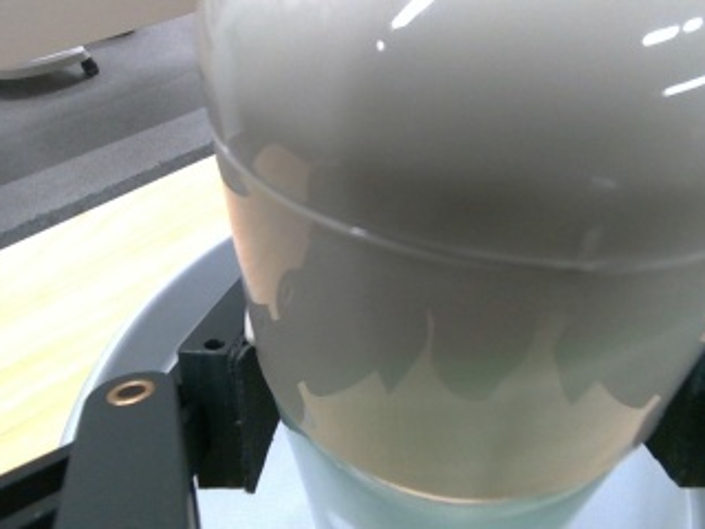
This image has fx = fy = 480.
From the viewpoint of this photo, the cup at 496,221 is four centimetres away.
Straight-line distance, the surface at 20,360 to the surface at 12,65: one hundred twenty-two centimetres.
Checking the surface at 20,360 against the surface at 199,126, the farther from the camera turns out to be the surface at 199,126.
The real-world distance between the cup at 496,221 and the surface at 106,223 is approximately thirty-three centimetres.
The z-distance from the camera to the surface at 536,186 is four centimetres.
From where the picture was taken, the surface at 624,497 is about seventeen centimetres away.
